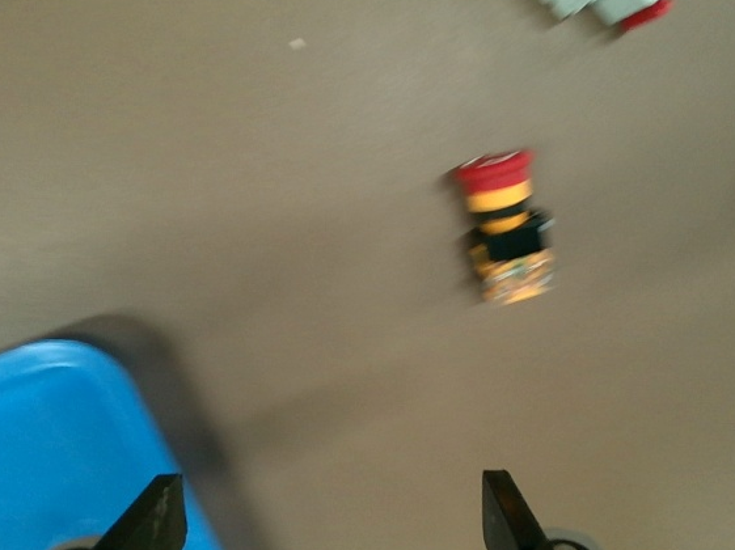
Tell me whether the blue tray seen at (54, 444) is left or right of the end effector.
Answer: Left, no doubt.
Would the hand remain short of the blue tray following a 0.28 m forward move along its axis?
Answer: no
